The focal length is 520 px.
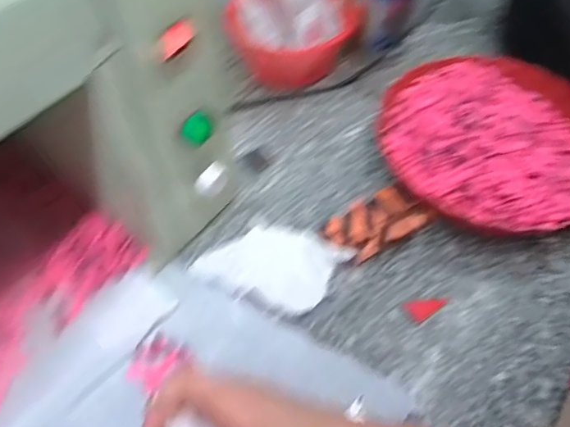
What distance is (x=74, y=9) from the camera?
278mm

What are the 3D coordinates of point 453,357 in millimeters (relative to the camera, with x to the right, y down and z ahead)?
(148, 127, 448)

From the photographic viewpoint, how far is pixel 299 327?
18.08 inches

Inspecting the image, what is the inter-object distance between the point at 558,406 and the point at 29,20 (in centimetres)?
46.7

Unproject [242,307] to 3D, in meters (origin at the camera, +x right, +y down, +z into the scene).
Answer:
(-0.039, 0.087, 0.474)

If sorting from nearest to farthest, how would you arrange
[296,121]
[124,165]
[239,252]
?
[124,165], [239,252], [296,121]

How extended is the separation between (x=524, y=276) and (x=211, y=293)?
299 millimetres

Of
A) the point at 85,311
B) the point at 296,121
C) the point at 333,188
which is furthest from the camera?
the point at 296,121

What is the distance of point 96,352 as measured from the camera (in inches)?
17.15

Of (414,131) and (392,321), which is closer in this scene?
(392,321)

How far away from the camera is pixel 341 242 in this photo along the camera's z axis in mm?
502

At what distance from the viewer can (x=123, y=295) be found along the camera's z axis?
464mm

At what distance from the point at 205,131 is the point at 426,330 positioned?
0.26 metres

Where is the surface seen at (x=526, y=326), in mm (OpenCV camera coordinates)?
(220, 104, 464)

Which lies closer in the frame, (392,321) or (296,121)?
(392,321)

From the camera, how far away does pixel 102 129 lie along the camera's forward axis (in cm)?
35.2

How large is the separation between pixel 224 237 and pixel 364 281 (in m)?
0.15

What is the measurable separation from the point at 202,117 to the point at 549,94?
0.41 m

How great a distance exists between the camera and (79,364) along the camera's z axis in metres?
0.43

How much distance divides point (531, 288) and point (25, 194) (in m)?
0.48

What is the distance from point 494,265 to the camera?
0.50m

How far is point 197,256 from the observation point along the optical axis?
1.646 ft

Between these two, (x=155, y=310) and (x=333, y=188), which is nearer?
(x=155, y=310)
